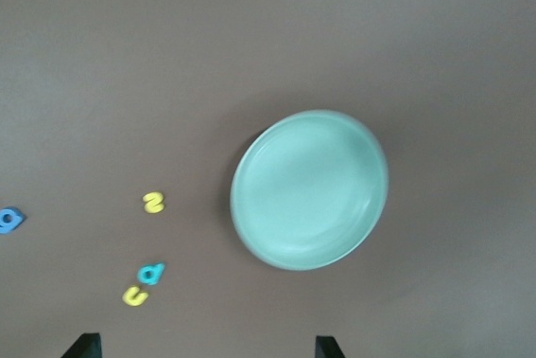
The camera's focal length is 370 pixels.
The green plate at 310,190 is located 33.5 cm from the end effector's fingertips.
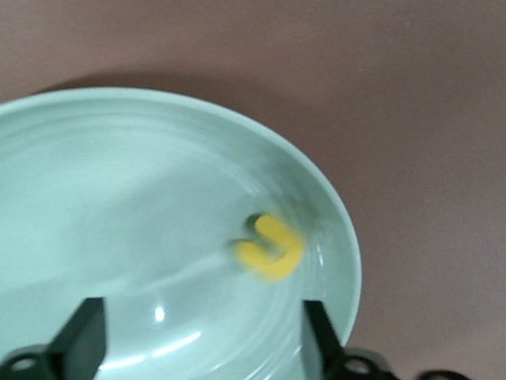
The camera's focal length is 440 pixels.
The green plate at 8,226 is located 8.2 cm from the end effector's fingertips.
